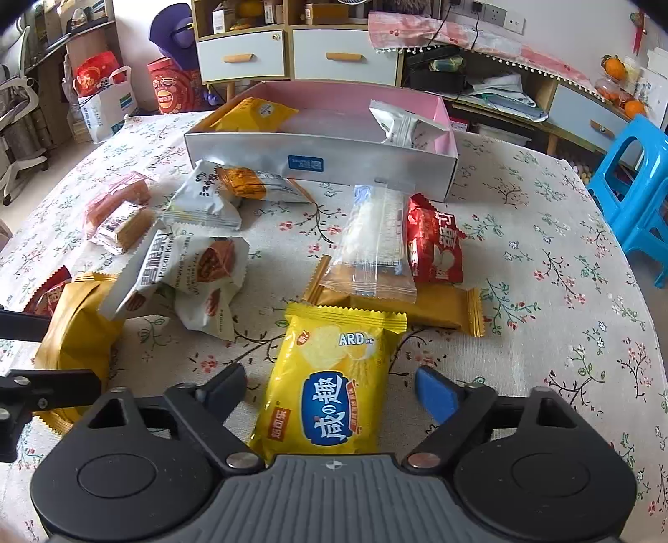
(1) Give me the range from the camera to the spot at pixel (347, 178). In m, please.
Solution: 0.253
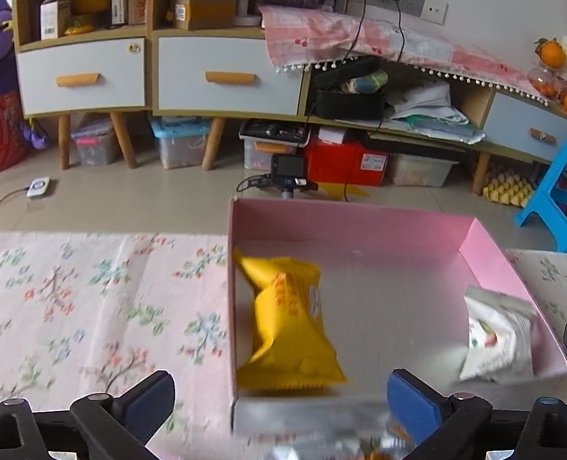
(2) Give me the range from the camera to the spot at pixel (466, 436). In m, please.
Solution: 0.070
